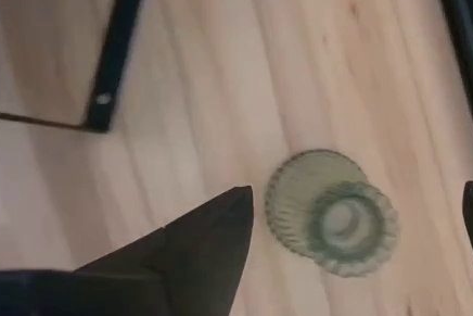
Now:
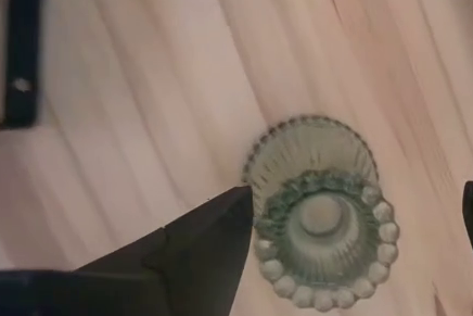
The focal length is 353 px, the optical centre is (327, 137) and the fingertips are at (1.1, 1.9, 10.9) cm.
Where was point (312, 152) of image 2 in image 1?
[325, 177]
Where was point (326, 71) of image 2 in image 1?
[340, 117]
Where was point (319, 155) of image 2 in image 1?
[330, 180]
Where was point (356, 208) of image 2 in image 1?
[368, 212]
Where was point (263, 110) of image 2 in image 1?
[288, 141]
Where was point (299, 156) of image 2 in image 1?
[315, 180]
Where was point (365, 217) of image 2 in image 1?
[375, 219]
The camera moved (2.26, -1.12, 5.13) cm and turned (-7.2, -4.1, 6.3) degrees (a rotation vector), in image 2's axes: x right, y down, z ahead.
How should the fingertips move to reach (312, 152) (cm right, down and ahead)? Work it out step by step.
In image 1: (325, 177)
Lens distortion: small
With the camera's turn undone = (325, 177) rotated by (7.2, 4.1, -6.3) degrees = (352, 131)
Disparity in x = 352 - 312 = 40 px
Pixels from centre = 352 - 327 = 25 px
Depth = (focal length * move right - pixels from centre * move ahead) / disparity = (353 * 2.26 - 25 * 5.13) / 40 = (797.78 - 128.25) / 40 = 669.53 / 40 = 16.7 cm
Right of the camera = (x - centre x) * depth / focal length = (312 - 327) * 16.7 / 353 = -0.7 cm
Down from the camera = (y - centre y) * depth / focal length = (152 - 137) * 16.7 / 353 = 0.7 cm
Offset = (right, down, depth) - fingertips = (-0.7, 0.7, 16.7) - (1.1, 1.9, 10.9) = (-1.8, -1.2, 5.8) cm
Between the fingers? no
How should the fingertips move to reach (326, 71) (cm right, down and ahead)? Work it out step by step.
In image 1: (340, 117)
Lens distortion: small
With the camera's turn undone = (340, 117) rotated by (7.2, 4.1, -6.3) degrees = (361, 69)
Disparity in x = 361 - 326 = 35 px
Pixels from centre = 361 - 327 = 34 px
Depth = (focal length * move right - pixels from centre * move ahead) / disparity = (353 * 2.26 - 34 * 5.13) / 35 = (797.78 - 174.42) / 35 = 623.36 / 35 = 17.8 cm
Right of the camera = (x - centre x) * depth / focal length = (326 - 327) * 17.8 / 353 = -0.1 cm
Down from the camera = (y - centre y) * depth / focal length = (71 - 137) * 17.8 / 353 = -3.3 cm
Offset = (right, down, depth) - fingertips = (-0.1, -3.3, 17.8) - (1.1, 1.9, 10.9) = (-1.2, -5.2, 6.9) cm
Between the fingers? no
